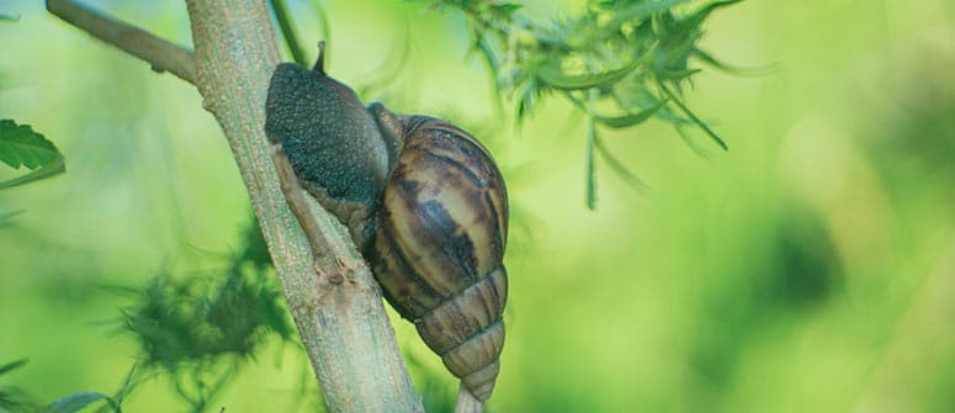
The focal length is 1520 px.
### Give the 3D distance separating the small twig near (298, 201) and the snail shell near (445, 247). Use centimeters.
Roughly 7.2 cm.

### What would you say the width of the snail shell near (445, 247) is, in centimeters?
Looks like 3.7 cm.

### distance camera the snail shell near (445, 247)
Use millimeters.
That's 420 mm.

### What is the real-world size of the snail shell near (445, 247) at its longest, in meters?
My estimate is 0.080 m.

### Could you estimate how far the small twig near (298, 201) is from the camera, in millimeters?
About 358 mm.

